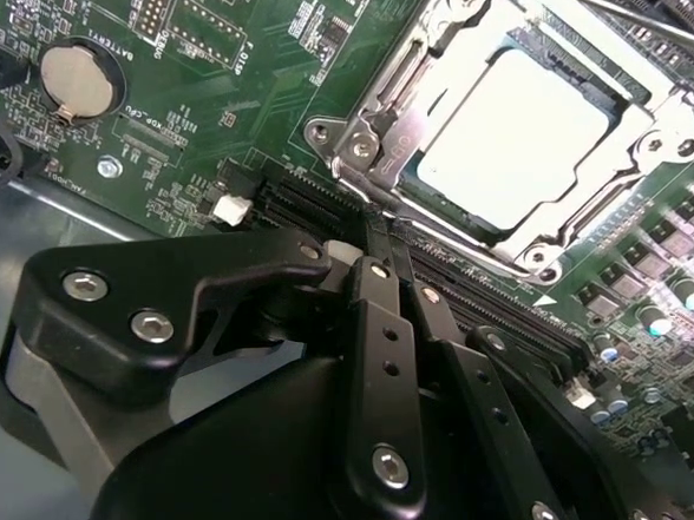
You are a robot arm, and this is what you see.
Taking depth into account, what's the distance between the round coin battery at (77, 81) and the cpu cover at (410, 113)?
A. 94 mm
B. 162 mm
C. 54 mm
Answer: A.
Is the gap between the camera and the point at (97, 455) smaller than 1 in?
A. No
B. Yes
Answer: A.
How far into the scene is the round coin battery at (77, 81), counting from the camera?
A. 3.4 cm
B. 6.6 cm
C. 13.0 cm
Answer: C.
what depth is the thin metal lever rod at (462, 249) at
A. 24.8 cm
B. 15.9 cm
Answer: B.
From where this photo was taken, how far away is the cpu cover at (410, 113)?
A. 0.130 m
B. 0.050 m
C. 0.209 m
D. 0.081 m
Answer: A.
